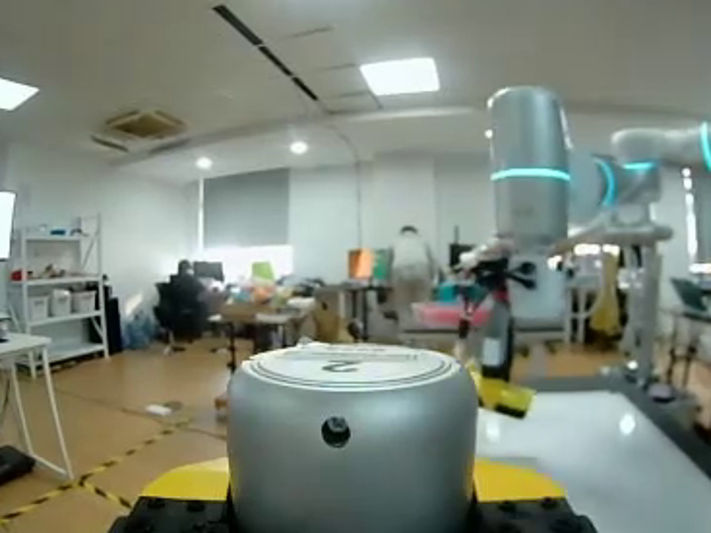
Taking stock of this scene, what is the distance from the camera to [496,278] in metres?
0.471

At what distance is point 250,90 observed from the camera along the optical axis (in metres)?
3.391

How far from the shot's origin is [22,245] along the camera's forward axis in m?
3.187

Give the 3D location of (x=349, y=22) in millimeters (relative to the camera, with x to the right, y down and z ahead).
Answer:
(-43, -1648, 2419)

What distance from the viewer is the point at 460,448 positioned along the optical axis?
0.236 feet

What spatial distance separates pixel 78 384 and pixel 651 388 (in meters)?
4.461

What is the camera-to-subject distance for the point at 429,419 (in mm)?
68

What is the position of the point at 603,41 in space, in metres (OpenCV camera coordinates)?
(1.818, -1.694, 2.300)

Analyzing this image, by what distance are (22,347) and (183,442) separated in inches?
46.41

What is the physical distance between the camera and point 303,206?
5256 millimetres

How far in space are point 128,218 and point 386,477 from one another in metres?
5.766

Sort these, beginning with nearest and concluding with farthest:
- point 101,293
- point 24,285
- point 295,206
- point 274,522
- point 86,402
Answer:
point 274,522, point 86,402, point 24,285, point 101,293, point 295,206

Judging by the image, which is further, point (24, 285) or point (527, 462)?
point (24, 285)

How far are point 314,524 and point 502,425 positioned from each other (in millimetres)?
628

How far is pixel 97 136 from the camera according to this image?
3.835 meters

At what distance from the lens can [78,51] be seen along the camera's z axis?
213.2 centimetres

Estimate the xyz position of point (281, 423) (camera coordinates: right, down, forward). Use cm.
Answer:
(-1.3, 2.7, 6.7)

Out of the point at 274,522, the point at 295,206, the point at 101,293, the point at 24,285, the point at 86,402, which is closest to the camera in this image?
the point at 274,522

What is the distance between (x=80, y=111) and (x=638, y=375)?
4.971 meters

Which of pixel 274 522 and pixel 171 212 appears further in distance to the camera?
pixel 171 212

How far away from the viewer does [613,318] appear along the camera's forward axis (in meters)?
3.534

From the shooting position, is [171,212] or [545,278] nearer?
[545,278]

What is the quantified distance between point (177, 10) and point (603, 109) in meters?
3.854
